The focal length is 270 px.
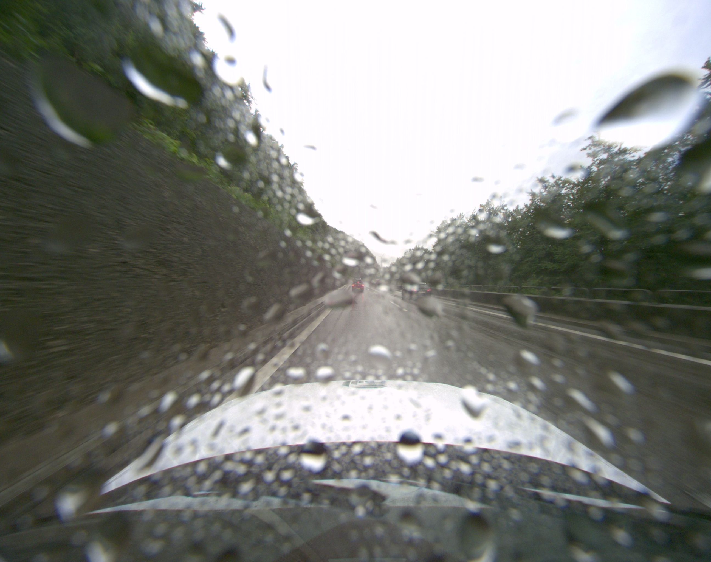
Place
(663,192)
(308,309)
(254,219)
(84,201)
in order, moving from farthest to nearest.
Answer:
(663,192)
(308,309)
(254,219)
(84,201)

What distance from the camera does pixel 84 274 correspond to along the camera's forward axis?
3361mm

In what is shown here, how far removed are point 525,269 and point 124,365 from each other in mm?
34459

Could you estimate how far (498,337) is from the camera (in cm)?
711

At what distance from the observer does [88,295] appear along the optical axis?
11.0ft

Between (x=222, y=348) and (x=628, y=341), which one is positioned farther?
(x=628, y=341)

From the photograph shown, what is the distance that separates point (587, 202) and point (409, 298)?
52.8 ft

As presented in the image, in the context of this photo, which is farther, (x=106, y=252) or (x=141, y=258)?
(x=141, y=258)

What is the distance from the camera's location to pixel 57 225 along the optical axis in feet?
10.5

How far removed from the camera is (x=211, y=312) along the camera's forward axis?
584 centimetres

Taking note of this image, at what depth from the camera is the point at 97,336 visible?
3.34m

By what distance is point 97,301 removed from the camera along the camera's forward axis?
3451 mm

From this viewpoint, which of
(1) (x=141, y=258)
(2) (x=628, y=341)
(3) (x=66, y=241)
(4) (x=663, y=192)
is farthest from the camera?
(4) (x=663, y=192)

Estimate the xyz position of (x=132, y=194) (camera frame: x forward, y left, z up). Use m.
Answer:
(4.49, 3.84, 1.41)

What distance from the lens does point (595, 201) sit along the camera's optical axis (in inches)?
837

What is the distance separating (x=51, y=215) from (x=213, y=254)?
347 centimetres

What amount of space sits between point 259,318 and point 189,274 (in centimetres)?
306

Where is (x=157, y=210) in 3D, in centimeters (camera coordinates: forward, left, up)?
(505, 386, 128)

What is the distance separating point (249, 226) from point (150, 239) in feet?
17.8

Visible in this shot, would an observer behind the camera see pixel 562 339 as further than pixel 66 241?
Yes

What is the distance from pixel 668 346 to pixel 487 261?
40974mm

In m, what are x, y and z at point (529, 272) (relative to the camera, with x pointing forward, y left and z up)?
(30.90, -19.62, 0.77)

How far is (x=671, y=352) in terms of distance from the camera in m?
5.45
